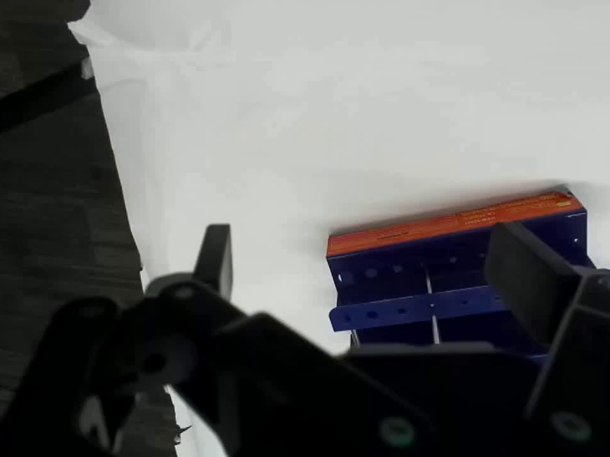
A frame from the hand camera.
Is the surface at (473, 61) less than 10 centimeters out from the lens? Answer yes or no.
No
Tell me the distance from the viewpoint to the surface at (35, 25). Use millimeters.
1179 millimeters
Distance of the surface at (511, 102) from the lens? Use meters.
0.330 meters
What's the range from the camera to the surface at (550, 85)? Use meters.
0.322 meters
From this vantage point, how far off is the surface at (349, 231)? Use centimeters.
39.4 centimeters
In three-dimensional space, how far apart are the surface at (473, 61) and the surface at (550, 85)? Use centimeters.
5.5 centimeters
